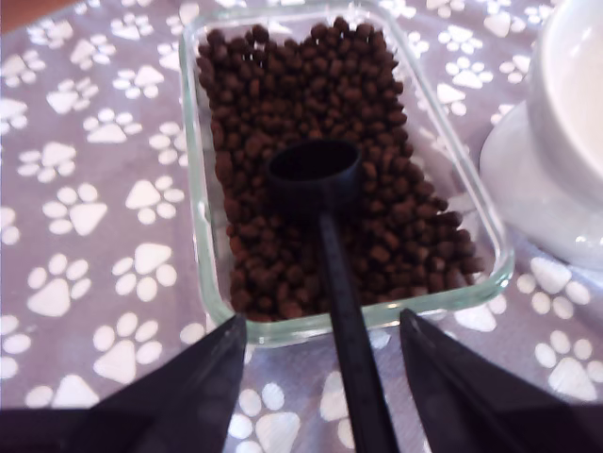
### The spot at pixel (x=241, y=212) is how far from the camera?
7.9 inches

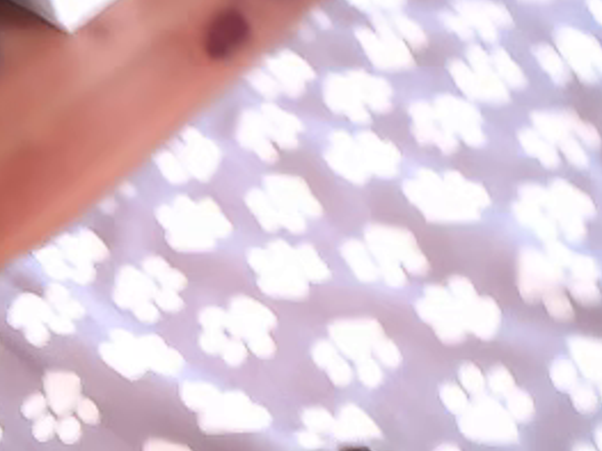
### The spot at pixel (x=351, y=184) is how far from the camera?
18.7 inches

